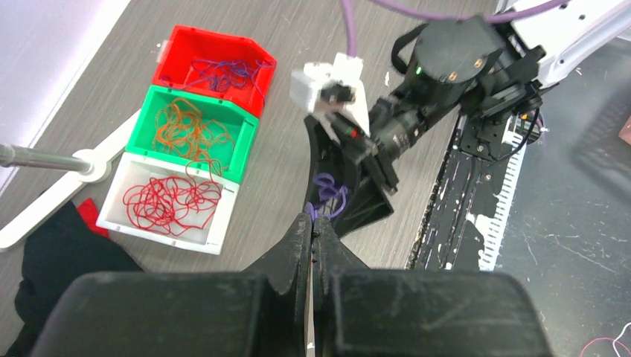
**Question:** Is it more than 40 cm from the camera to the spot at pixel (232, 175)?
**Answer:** yes

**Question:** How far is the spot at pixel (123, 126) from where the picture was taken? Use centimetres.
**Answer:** 57.5 cm

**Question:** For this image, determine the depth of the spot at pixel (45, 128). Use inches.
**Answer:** 23.4 in

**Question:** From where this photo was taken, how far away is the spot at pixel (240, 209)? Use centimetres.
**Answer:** 56.5 cm

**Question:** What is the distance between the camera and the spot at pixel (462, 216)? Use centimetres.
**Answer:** 56.4 cm

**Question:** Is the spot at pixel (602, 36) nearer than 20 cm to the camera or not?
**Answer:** no

